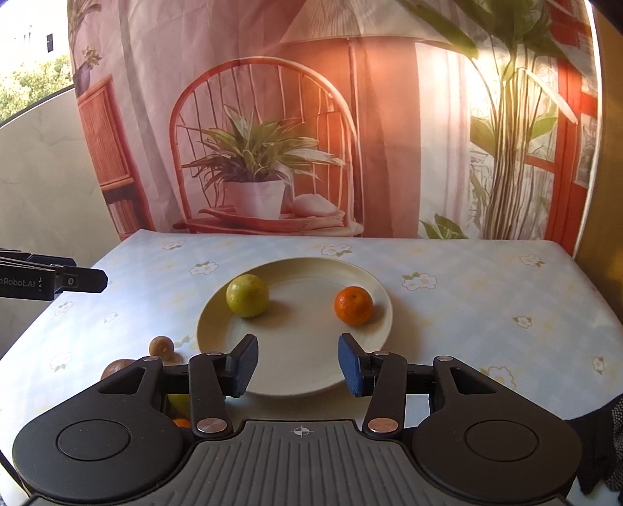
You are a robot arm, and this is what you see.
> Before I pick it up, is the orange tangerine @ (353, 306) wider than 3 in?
no
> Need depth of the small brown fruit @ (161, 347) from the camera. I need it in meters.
0.268 m
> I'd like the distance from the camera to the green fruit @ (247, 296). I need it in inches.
11.7 in
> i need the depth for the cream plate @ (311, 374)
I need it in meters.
0.244 m
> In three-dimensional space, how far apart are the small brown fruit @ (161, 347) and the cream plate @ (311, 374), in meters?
0.154 m
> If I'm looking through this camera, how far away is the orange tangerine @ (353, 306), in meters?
0.272 m
